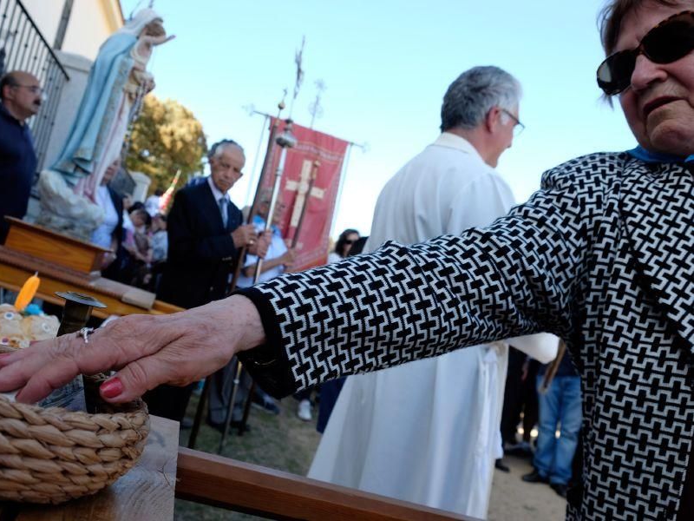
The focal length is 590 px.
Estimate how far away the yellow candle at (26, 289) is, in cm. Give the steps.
Edges: (37, 273), (16, 310)
Actual size ≈ 14.1 cm
Apparent size = √((37 - 16)² + (310 - 273)²) = 43 px
Depth = focal length · actual size / apparent size = 590 · 14.1 / 43 = 193.5 cm
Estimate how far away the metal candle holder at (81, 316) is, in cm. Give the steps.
Edges: (63, 306), (105, 306)
Actual size ≈ 7.4 cm
Apparent size = 105 - 63 = 42 px
Depth = focal length · actual size / apparent size = 590 · 7.4 / 42 = 104.0 cm
